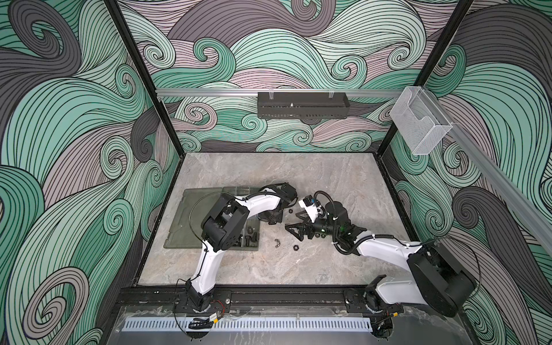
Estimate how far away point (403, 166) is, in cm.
107.1
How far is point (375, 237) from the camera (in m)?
0.576
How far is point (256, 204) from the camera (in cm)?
60.2
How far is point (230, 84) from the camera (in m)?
0.954
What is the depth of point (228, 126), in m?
1.149
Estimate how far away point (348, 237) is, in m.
0.648
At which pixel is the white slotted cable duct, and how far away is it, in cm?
(219, 324), 71.0 cm
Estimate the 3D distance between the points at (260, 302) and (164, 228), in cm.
52.2
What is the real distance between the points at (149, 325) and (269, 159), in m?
0.872
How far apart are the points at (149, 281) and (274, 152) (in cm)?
85.3
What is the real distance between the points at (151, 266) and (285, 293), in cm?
53.8
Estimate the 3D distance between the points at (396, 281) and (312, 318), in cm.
31.9
